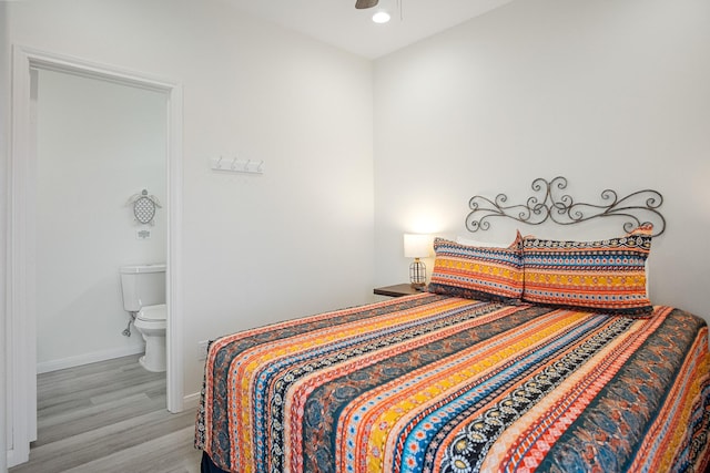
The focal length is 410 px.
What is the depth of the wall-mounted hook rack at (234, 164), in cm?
290.4
